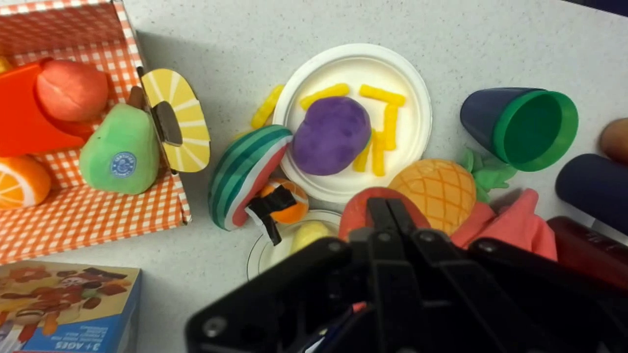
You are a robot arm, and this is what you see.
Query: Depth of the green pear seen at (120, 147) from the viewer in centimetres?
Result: I'd say 30.3 cm.
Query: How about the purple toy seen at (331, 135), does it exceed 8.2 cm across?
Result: no
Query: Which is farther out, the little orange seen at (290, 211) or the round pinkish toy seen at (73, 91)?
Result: The little orange.
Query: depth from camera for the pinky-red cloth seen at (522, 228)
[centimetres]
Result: Roughly 43.3 cm.
